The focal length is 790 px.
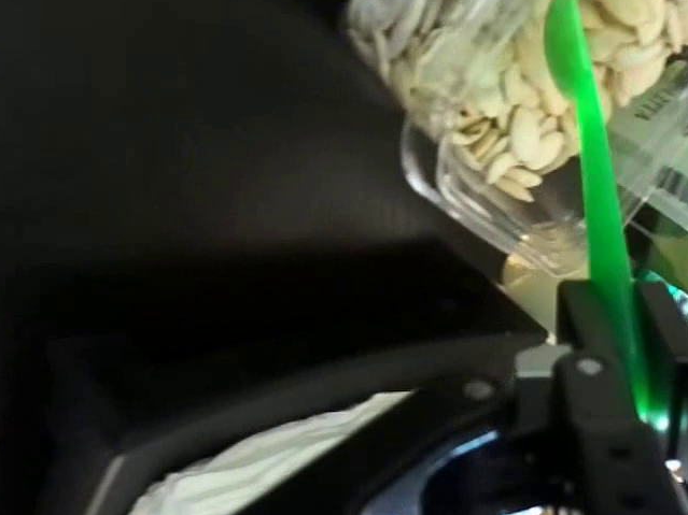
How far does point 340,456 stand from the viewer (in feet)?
0.346

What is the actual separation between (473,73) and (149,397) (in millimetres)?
136

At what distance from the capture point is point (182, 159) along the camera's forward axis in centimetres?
24.4

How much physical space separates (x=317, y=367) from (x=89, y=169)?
0.364 ft

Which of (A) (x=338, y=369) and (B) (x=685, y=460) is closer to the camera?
(B) (x=685, y=460)

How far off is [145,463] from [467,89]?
0.479 ft

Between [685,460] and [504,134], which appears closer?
[685,460]

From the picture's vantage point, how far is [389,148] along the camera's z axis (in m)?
0.296

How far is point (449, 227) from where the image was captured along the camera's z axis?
1.155 ft

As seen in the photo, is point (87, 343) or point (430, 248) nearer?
point (87, 343)

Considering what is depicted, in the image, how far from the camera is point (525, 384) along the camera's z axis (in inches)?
5.04

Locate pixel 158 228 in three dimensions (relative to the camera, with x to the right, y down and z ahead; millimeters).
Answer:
(-55, -9, 254)

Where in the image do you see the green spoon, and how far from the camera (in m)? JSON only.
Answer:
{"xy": [598, 181], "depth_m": 0.169}

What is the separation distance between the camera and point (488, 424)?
0.111 m

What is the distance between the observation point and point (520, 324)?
0.373 metres

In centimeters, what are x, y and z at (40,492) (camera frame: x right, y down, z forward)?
(-9.1, 7.2, 26.3)

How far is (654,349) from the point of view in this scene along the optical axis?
14.0 cm

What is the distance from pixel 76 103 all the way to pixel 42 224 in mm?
36

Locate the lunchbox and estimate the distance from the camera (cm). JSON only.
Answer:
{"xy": [472, 208], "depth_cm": 27.0}
